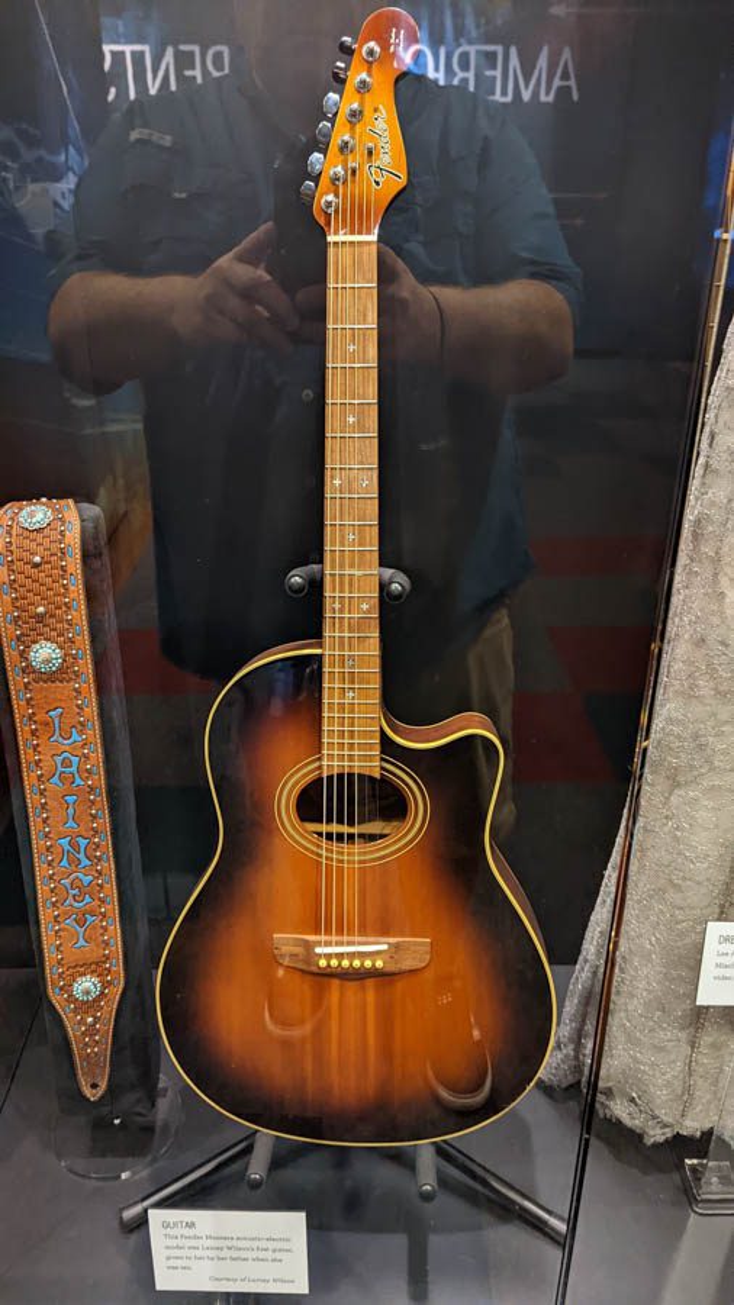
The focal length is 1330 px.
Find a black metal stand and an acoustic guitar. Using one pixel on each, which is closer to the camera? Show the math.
Black metal stand: pixel (424, 1182), depth ≈ 136.5 cm
Acoustic guitar: pixel (348, 801), depth ≈ 122.9 cm
Comparison: 122.9 < 136.5
Answer: acoustic guitar
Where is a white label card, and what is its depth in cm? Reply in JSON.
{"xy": [229, 1250], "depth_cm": 125.3}
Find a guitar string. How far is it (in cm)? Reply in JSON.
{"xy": [350, 556], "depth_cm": 119.4}
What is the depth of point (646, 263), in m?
1.214
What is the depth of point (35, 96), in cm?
116.2
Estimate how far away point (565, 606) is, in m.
1.363
